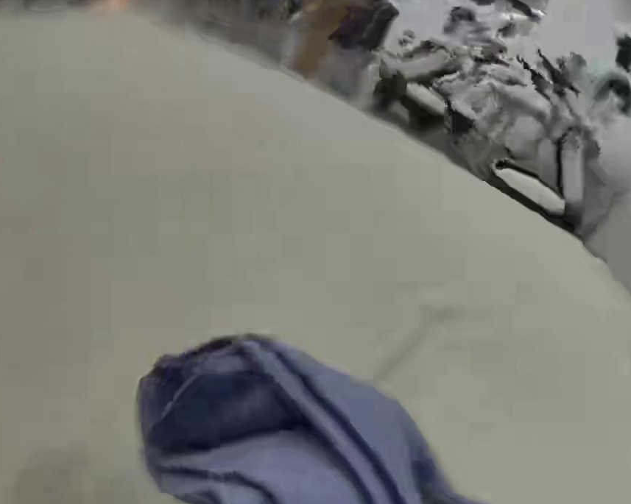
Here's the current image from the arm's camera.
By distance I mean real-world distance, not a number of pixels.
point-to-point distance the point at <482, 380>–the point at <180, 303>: 26.2 cm
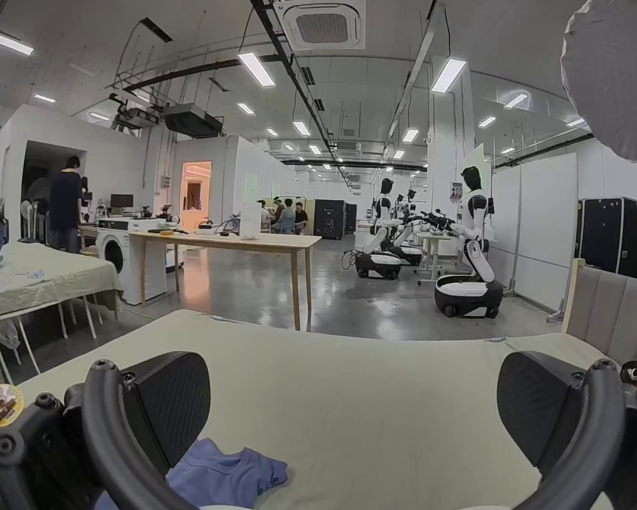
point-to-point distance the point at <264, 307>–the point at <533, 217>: 334.9 cm
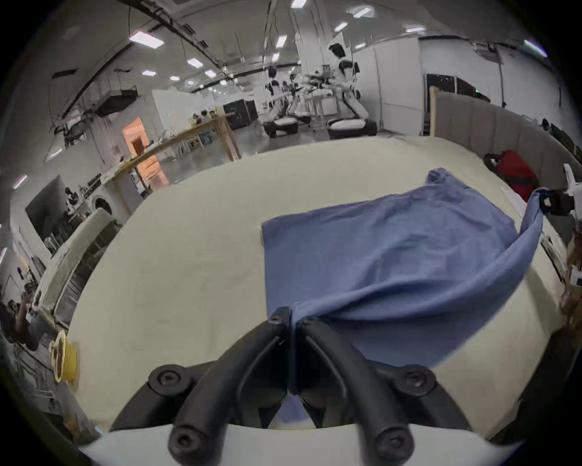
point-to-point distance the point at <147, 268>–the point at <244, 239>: 30.0 cm
